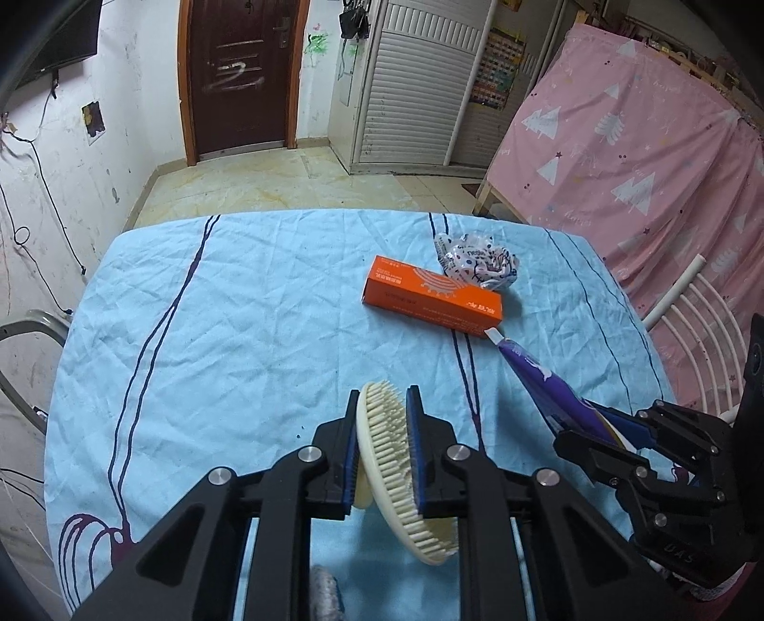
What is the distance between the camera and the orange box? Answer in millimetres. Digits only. 180
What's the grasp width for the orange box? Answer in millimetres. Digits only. 32
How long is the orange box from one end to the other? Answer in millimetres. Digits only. 91
